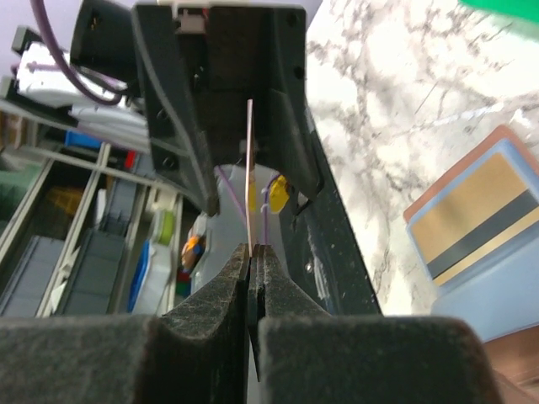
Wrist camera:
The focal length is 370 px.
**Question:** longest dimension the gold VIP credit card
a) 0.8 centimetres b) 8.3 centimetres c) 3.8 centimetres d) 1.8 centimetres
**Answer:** b)

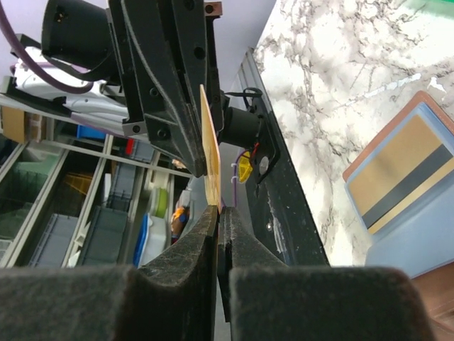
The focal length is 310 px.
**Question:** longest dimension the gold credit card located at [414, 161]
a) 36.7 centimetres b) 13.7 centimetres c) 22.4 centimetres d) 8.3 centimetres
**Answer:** d)

